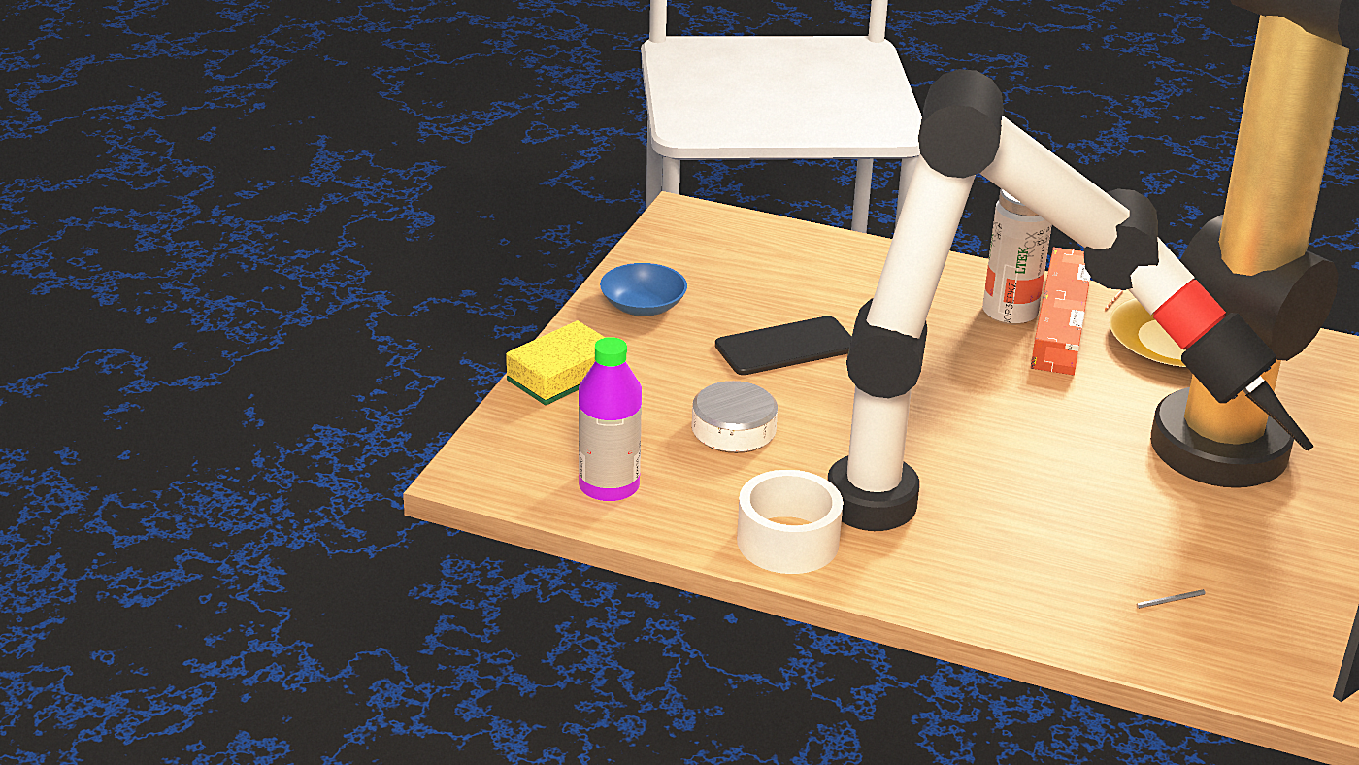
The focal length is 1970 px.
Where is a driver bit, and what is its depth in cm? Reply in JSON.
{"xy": [1170, 599], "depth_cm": 176.9}
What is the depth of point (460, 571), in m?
2.892
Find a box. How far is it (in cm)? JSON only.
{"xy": [1061, 313], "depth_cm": 211.4}
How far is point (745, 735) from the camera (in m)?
2.621
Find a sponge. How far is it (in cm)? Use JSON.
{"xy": [553, 362], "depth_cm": 200.9}
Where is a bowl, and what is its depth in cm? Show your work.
Location: (644, 288)
Edges: (601, 289), (686, 289)
Apparent span = 686 - 601 = 85 px
Real span: about 9.4 cm
Depth = focal length * real span / apparent span = 1970 * 9.4 / 85 = 217.9 cm
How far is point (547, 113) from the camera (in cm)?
418.0
